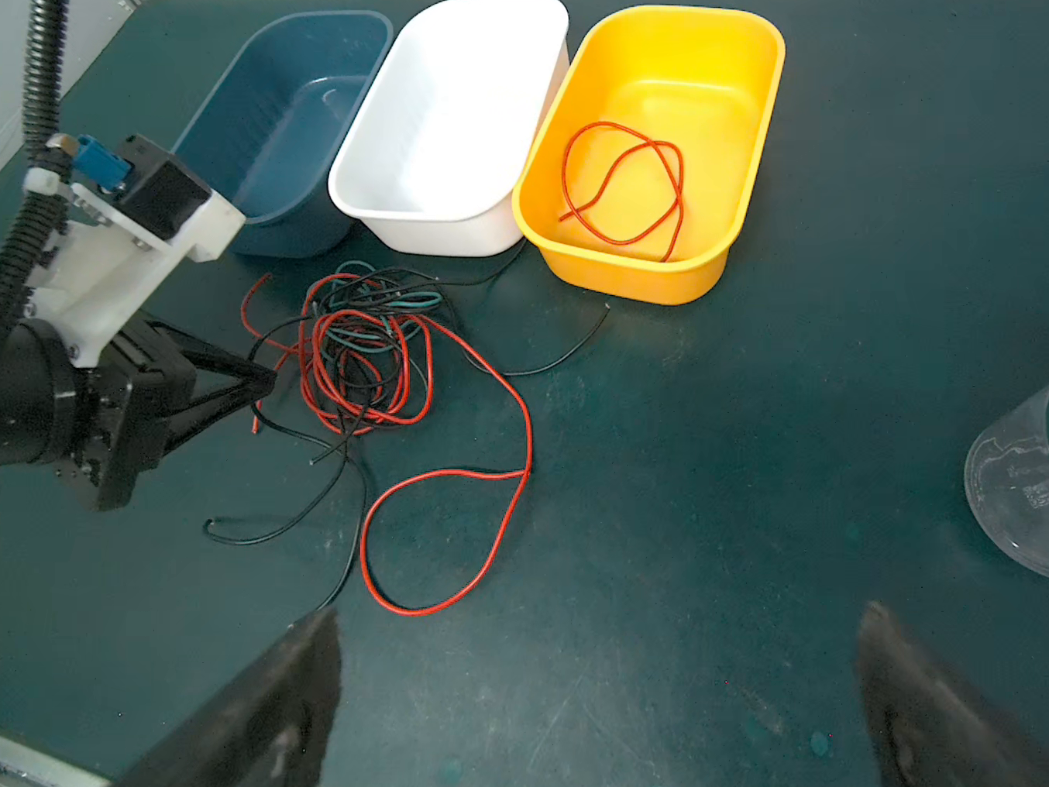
- Would it be wrong to say the part of the blue tub at (x=265, y=132) is in the left half of the picture?
- No.
- From the middle of the image, which direction, right or left, should a sideways sweep go so that it reaches the border having never met the blue tub at (x=265, y=132)?
- Right.
